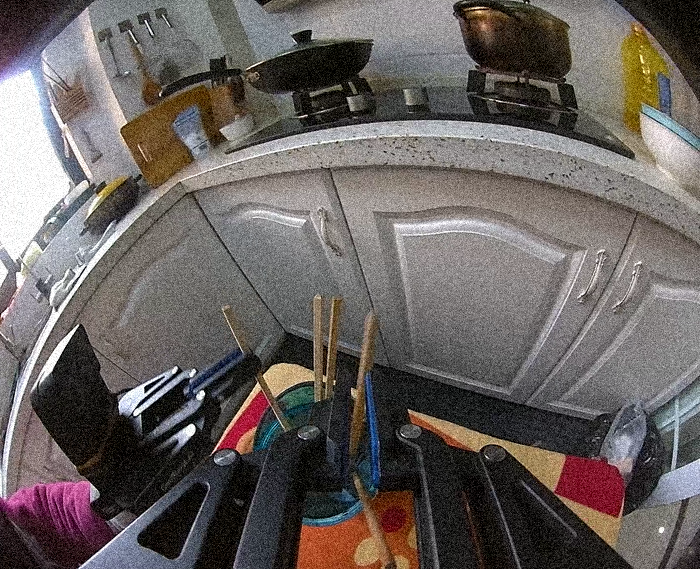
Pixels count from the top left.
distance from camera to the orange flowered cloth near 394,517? Approximately 24.5 cm
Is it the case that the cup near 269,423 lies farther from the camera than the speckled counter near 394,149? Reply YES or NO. NO
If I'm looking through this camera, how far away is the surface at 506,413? Approximately 67.7 cm
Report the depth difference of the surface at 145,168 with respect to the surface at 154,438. Approximately 47.1 cm
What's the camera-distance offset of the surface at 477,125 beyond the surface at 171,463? Approximately 13.5 cm
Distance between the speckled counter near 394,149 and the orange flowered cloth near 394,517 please Approximately 43.3 cm
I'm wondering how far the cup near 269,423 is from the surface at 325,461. Approximately 18.5 cm
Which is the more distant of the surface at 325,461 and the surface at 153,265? The surface at 153,265
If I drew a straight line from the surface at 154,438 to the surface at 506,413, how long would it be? Approximately 84.2 cm
